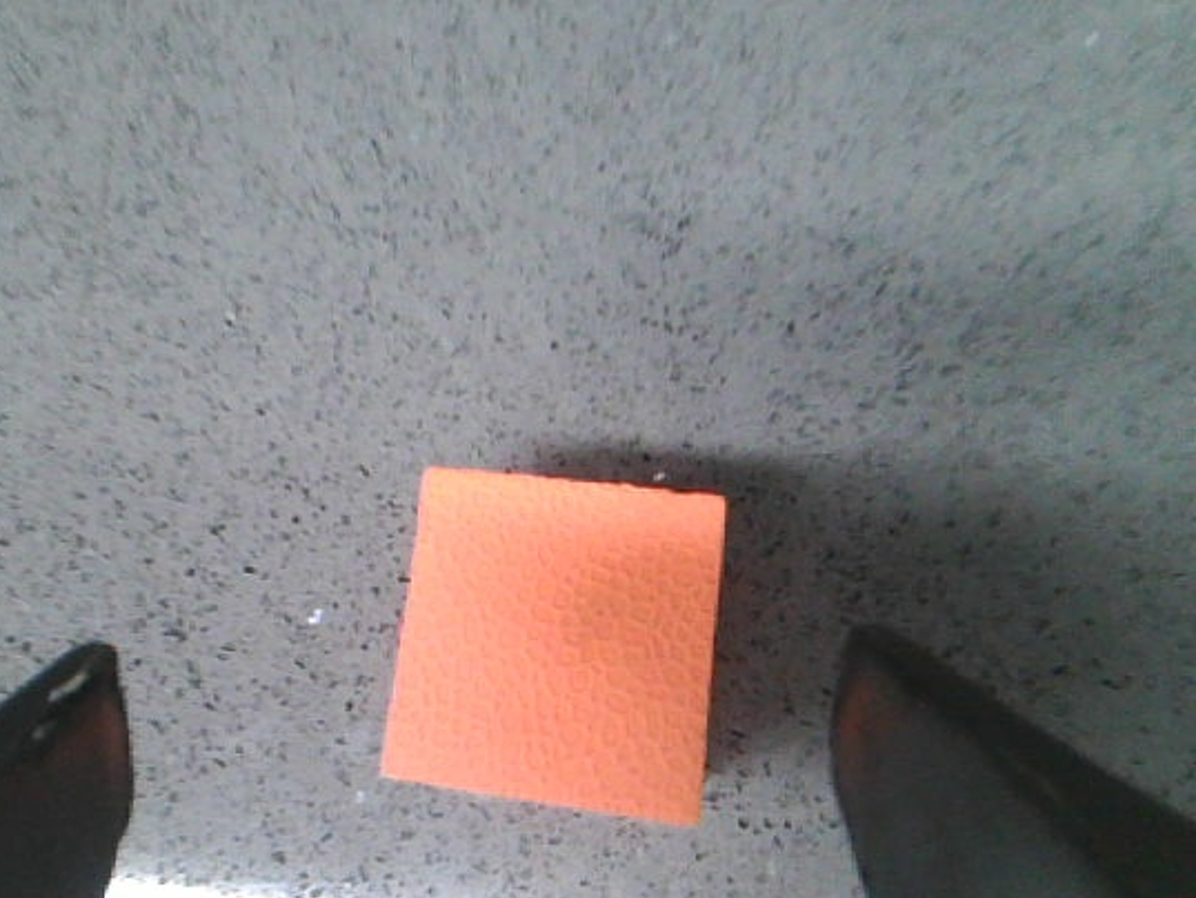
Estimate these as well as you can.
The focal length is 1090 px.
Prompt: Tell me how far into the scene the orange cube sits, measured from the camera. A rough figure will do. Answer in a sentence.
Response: The orange cube appears at a camera distance of 208 millimeters.

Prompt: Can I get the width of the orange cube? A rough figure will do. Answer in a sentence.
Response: The breadth of the orange cube is about 59 millimeters.

